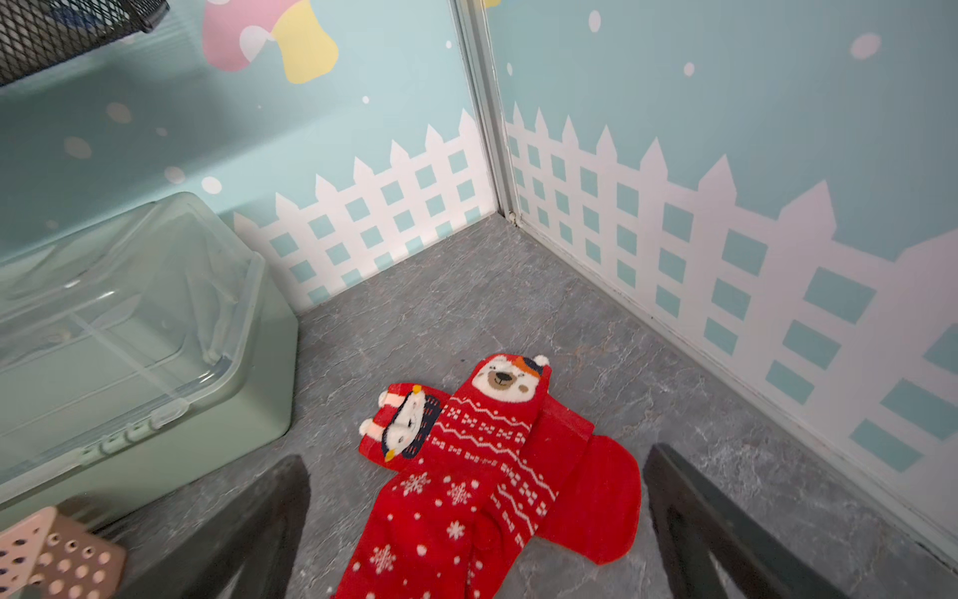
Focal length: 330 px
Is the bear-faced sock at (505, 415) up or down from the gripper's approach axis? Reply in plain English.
The gripper should go down.
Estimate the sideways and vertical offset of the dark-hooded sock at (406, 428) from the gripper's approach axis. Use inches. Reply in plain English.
Shift 2.6in left and 6.9in down.
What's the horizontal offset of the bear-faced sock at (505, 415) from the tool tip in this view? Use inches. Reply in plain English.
Just about 1.1in right.
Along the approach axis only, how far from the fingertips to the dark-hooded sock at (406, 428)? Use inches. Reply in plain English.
7.0in or so.
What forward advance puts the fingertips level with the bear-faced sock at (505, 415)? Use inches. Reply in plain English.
Something like 6.3in.
